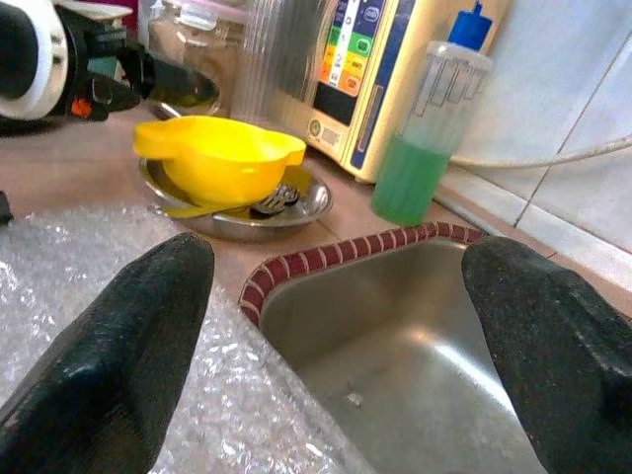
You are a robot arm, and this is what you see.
In camera coordinates, the point at (461, 61) has a depth of 333 mm.
The distance between the lens and the point at (376, 136) is 410 mm.
A string stretched from the point at (444, 40) to the point at (376, 136) would measure 109 mm.
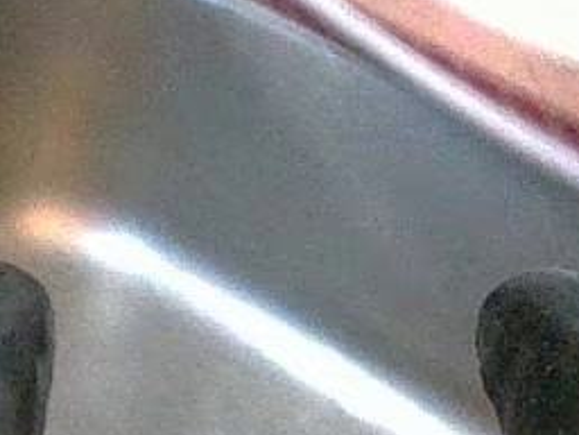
In camera coordinates, the point at (385, 316) has a depth of 389 mm.
The distance between the lens and the point at (392, 35) is 368 mm.
A string stretched from the point at (14, 121) to the point at (385, 316) would measure 176 mm.
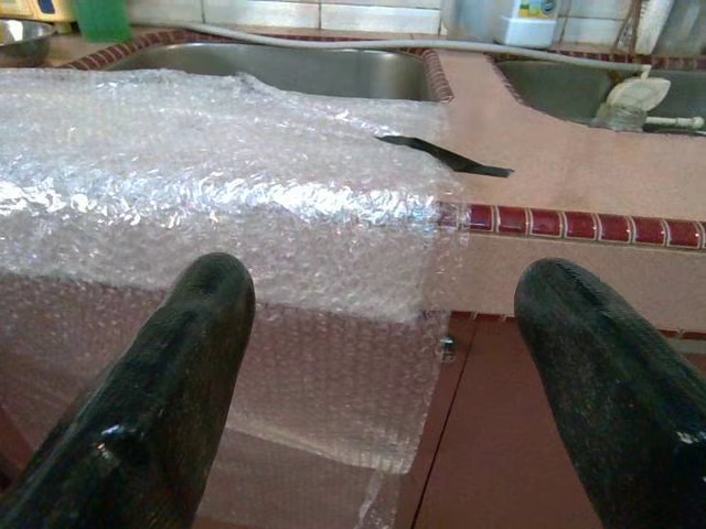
In camera coordinates, the point at (482, 315) has a depth of 296 mm.
The distance between the lens and the point at (374, 304) is 267 mm.
A string stretched from the point at (482, 315) to the point at (234, 348) would measure 236 mm.
